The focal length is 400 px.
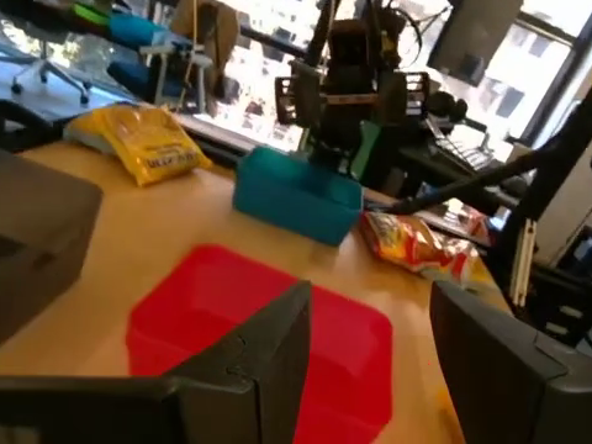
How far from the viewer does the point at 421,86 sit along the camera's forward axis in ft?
1.481

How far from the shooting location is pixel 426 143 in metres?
1.098

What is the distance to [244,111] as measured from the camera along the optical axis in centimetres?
326.2

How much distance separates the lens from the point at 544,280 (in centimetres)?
69.9

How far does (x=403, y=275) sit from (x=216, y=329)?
31.9 centimetres

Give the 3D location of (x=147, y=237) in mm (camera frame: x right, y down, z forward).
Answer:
(-165, 17, 462)

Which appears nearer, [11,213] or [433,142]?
[11,213]

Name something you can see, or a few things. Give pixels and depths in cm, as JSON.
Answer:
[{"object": "red bin", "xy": [209, 301], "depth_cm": 36.4}]

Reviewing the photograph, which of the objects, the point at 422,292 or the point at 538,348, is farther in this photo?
the point at 422,292

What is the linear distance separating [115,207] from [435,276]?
0.448m

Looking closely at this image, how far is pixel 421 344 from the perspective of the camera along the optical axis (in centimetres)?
44.7

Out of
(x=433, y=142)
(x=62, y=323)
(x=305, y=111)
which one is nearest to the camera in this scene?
(x=62, y=323)

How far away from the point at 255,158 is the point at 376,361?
0.390 meters

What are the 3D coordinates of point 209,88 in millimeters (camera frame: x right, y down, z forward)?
(-593, -923, 2825)

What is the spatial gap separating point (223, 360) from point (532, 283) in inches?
31.03

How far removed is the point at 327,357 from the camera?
1.191ft

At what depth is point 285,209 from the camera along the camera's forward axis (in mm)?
566

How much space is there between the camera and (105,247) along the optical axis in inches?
16.69
